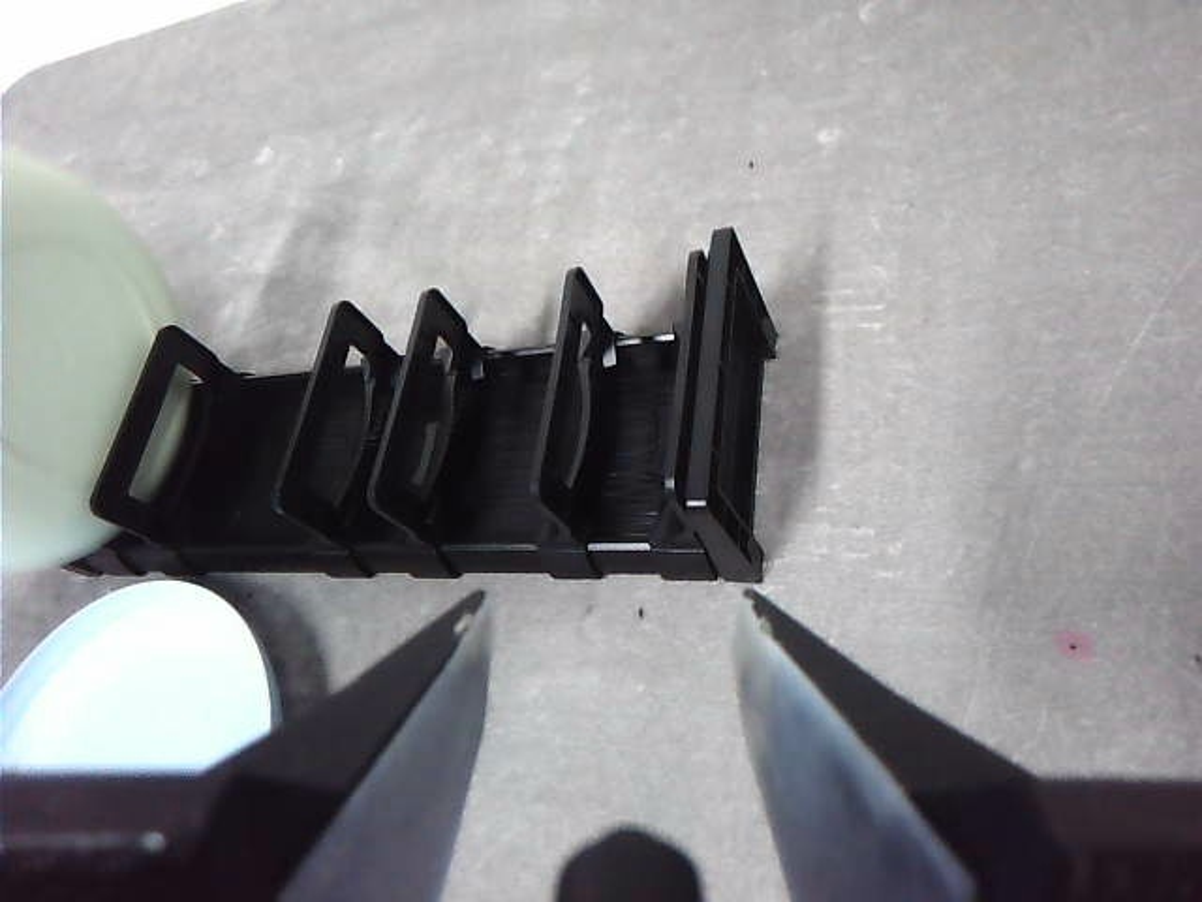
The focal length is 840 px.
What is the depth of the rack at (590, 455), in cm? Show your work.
True span ~ 30.6 cm
Edge pixels: (131, 399), (759, 405)
Span in the image = sqrt((759 - 131)**2 + (405 - 399)**2) = 628 px
Distance = focal length * true span / span in the image = 840 * 30.6 / 628 = 40.9 cm
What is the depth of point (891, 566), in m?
0.324
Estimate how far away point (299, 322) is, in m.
0.520
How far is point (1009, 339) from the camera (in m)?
0.344
